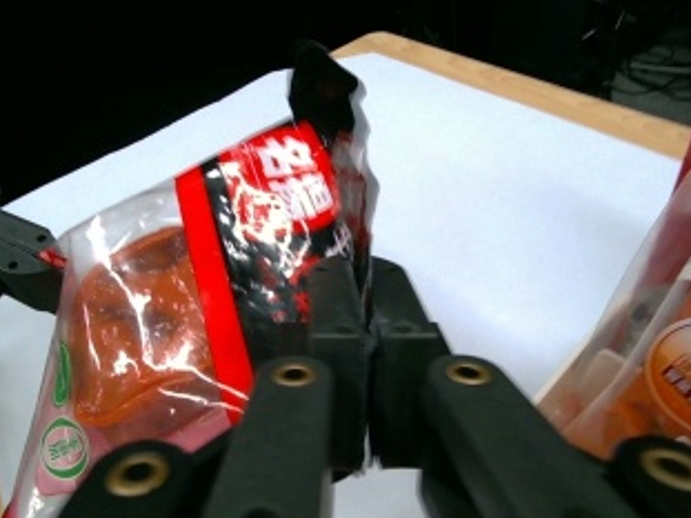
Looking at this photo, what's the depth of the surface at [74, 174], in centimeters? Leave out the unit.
48.6
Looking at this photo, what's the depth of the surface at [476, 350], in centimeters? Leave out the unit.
29.3
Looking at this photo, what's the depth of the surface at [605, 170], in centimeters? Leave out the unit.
38.9
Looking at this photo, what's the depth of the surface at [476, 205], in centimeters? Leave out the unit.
38.0
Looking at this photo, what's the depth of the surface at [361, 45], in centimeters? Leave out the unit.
65.2
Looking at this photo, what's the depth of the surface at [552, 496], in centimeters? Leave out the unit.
5.0
